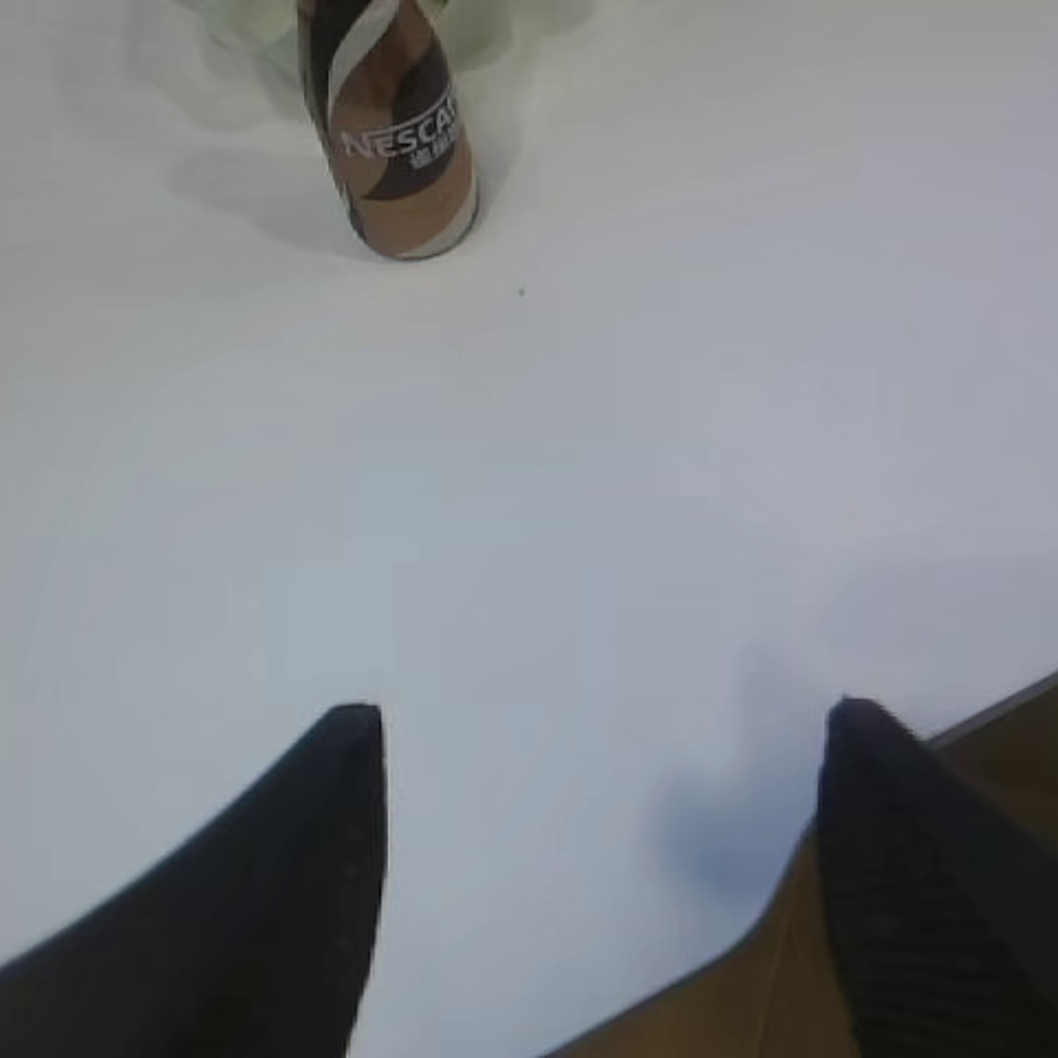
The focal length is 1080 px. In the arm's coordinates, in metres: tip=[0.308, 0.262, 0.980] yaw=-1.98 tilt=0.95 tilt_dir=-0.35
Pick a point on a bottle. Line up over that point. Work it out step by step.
Bottle: pixel (382, 98)
Going straight down, the gripper lands at: (651, 1037)
Gap right in the picture: about -0.088 m
Gap up in the picture: about 0.299 m
Picture right, in the arm's axes = (cos(yaw), sin(yaw)) = (cos(-1.98), sin(-1.98)) = (-0.398, -0.917)
Picture up, in the arm's axes = (-sin(yaw), cos(yaw)) = (0.917, -0.398)
Move = gap right * picture right + gap up * picture up = -0.088 * (-0.398, -0.917) + 0.299 * (0.917, -0.398) = (0.309, -0.038) m
Goal = tip + move = (0.308, 0.262) + (0.309, -0.038) = (0.617, 0.224) m
Length of the move = sqrt(0.309^2 + (-0.038)^2) = 0.311 m
Lined up before the move (within 0.02 m)? 0.311 >= 0.02, so no
